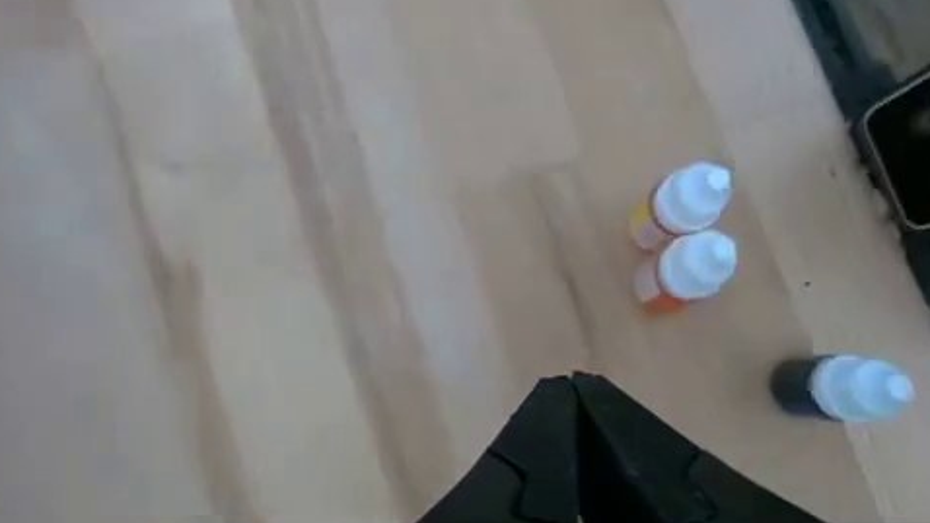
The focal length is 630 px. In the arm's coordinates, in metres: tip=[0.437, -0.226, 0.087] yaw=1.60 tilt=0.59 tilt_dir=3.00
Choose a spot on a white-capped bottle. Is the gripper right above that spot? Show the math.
White-capped bottle: at (685, 273)
Where the gripper would land: (511, 407)
Gap right in the image ≈ 0.041 m
Gap up in the image ≈ 0.033 m
Image right, in the arm's axes = (cos(yaw), sin(yaw)) = (cos(1.60), sin(1.60)) = (-0.029, 1.000)
Image up, in the arm's axes = (-sin(yaw), cos(yaw)) = (-1.000, -0.029)
Move = gap right × image right + gap up × image up = 0.041 × (-0.029, 1.000) + 0.033 × (-1.000, -0.029) = (-0.034, 0.040) m
New position = tip + move = (0.437, -0.226) + (-0.034, 0.040) = (0.403, -0.186) m
Length of the move = √((-0.034)² + 0.040²) = 0.052 m
Lined up (within 0.02 m)? 0.052 ≥ 0.02, so no
